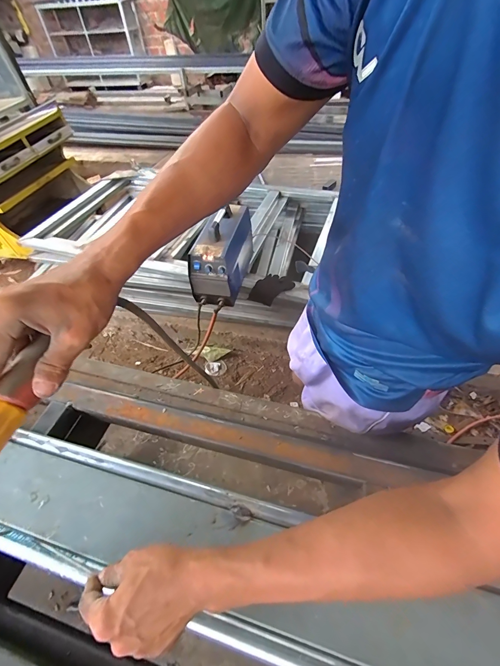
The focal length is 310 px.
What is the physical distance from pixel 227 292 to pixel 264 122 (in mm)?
850

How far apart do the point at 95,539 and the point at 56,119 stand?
2.74 metres

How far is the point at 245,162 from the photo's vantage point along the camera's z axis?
0.36m

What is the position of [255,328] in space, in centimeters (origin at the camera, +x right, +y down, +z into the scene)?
(2.8, -2.0, 153.5)

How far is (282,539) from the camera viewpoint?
0.29 meters

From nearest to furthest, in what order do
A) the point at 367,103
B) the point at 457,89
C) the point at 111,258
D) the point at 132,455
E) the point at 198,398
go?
the point at 457,89
the point at 367,103
the point at 111,258
the point at 132,455
the point at 198,398

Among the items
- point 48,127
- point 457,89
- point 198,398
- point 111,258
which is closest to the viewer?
point 457,89

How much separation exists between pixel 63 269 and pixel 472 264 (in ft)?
1.02

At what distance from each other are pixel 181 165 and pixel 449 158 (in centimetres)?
24.5

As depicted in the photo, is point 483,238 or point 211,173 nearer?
point 483,238

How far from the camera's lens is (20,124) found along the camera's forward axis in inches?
78.64

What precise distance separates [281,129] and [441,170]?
215 millimetres

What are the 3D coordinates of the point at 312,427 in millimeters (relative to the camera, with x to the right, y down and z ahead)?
(124, 187, 624)

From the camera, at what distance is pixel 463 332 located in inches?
8.97

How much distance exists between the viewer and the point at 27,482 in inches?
16.71

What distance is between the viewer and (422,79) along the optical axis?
0.19 meters

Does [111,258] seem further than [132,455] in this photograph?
No

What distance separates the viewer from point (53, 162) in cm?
223.6

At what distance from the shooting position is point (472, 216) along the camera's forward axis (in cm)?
18.8

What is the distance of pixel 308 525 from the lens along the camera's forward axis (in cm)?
29.5

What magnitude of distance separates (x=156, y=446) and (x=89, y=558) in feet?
0.84

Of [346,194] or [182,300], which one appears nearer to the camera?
[346,194]

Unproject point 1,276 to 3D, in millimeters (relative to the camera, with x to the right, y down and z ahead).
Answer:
(-1824, -411, 2307)
